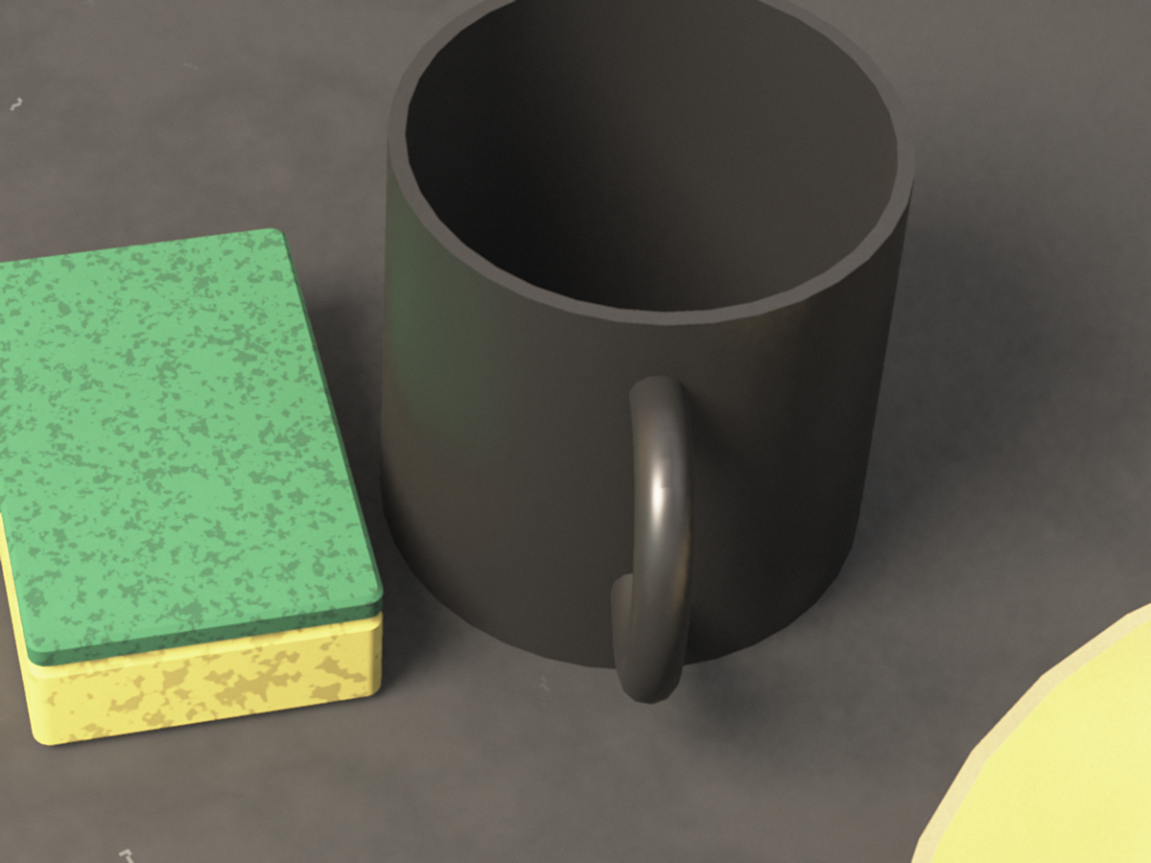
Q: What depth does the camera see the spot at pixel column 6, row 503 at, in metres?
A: 0.651 meters.
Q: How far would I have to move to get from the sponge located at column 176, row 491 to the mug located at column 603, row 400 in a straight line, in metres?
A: 0.085 meters.
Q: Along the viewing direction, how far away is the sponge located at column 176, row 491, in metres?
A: 0.655 meters.
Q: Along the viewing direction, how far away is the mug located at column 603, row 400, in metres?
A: 0.619 meters.
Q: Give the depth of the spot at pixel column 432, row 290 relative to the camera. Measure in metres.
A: 0.626 meters.
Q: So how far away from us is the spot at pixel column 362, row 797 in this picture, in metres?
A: 0.647 meters.
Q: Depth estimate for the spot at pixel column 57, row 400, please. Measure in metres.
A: 0.669 meters.
